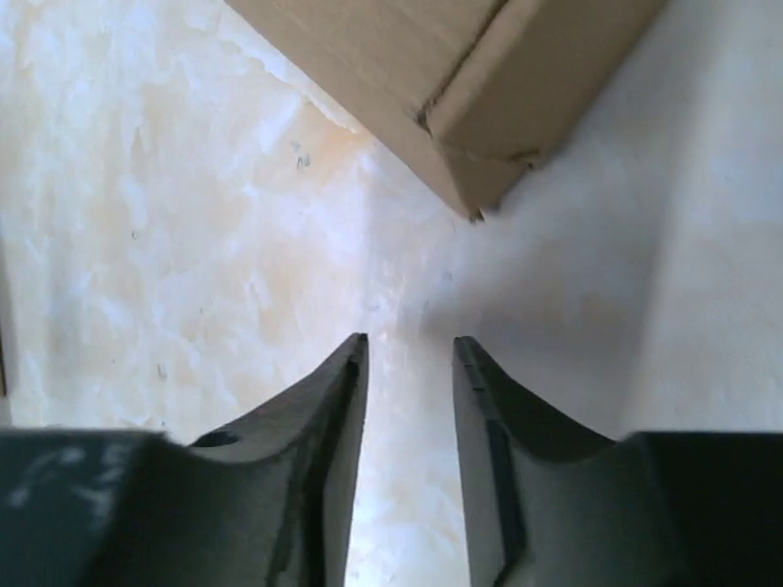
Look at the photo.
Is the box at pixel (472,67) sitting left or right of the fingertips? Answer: right
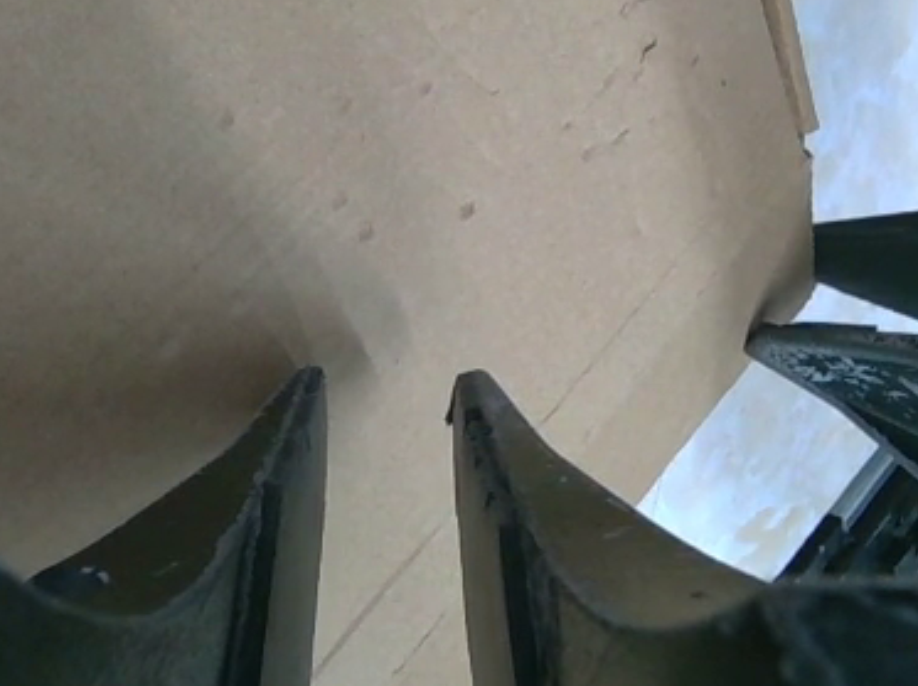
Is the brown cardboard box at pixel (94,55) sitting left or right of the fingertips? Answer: left
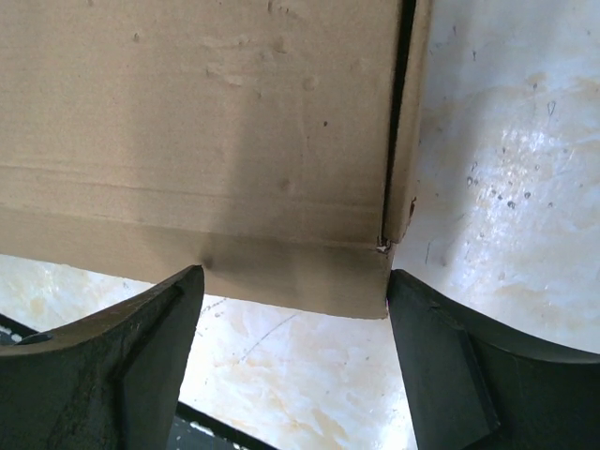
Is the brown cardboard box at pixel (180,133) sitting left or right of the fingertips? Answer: left
